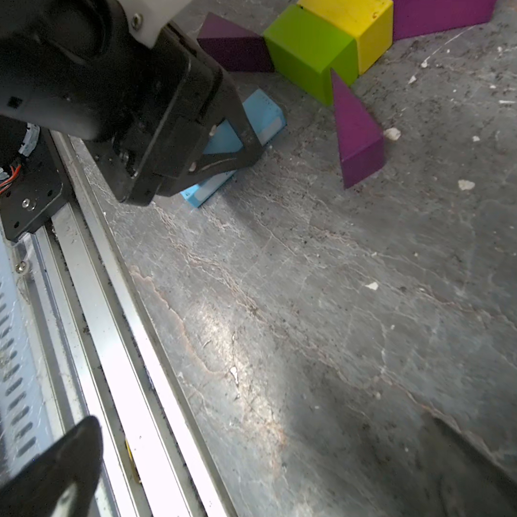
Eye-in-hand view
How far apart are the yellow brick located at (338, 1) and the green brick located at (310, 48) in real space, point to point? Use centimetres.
3.7 centimetres
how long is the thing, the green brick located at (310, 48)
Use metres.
0.066 metres
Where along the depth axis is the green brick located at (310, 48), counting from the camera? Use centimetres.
20.1 centimetres
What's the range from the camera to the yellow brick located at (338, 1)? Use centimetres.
20.6 centimetres
